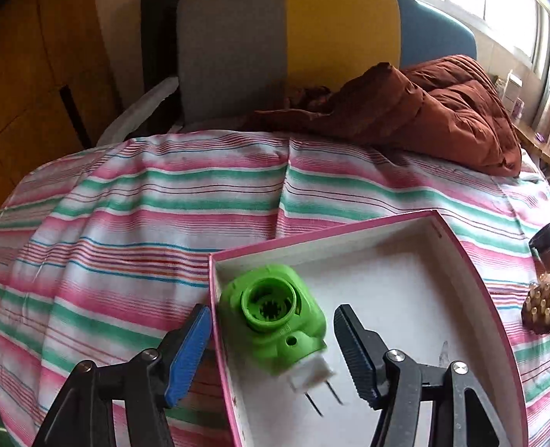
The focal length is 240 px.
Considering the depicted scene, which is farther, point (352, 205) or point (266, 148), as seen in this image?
point (266, 148)

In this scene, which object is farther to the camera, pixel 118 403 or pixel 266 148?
pixel 266 148

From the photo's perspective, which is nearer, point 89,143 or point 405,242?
point 405,242

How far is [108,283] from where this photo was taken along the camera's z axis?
168 millimetres

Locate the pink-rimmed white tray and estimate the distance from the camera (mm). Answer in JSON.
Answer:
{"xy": [393, 296], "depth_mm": 152}

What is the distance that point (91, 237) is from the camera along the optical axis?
0.645 ft

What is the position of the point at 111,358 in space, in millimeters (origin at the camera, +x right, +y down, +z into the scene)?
(-125, 99, 127)

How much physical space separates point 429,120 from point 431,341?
23.6 centimetres

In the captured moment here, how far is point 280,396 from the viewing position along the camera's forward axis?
0.370ft

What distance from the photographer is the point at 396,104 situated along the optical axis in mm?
216

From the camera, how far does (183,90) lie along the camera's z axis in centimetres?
70.9

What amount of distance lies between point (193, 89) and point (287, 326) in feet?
2.790

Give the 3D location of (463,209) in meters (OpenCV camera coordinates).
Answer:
(0.221, -0.022, 0.215)

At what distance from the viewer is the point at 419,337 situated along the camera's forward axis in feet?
0.425

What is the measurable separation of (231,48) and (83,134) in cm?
69.6

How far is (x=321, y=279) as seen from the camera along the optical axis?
0.163m

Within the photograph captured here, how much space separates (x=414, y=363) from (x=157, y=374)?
85 mm

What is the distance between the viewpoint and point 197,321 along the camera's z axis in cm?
8.8
